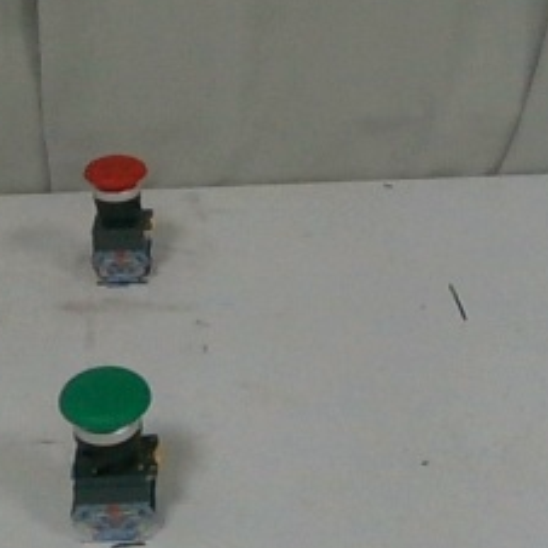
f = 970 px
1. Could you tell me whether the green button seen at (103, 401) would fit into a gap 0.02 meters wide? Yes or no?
no
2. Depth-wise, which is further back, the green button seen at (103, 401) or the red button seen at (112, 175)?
That would be the red button.
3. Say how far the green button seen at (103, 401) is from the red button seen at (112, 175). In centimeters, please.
Just about 21.3 centimeters.
